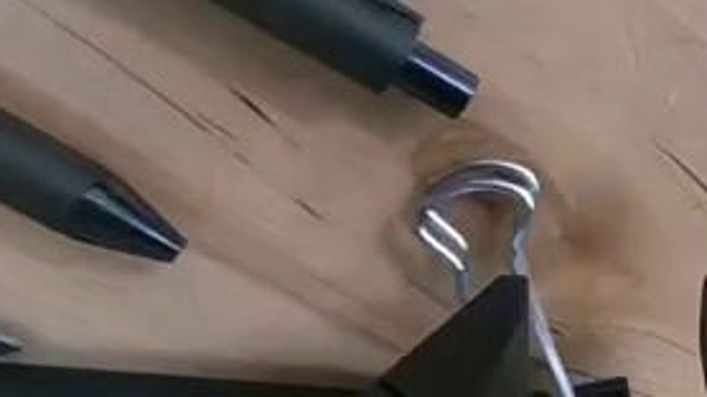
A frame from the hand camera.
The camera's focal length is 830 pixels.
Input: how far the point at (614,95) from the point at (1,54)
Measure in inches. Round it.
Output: 3 in
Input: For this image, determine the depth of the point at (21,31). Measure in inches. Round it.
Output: 4 in
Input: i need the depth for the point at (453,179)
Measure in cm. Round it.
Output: 11 cm
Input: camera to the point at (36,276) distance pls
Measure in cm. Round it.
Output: 13 cm
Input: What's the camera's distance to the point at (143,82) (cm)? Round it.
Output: 11 cm
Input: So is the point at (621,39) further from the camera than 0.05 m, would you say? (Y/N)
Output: Y
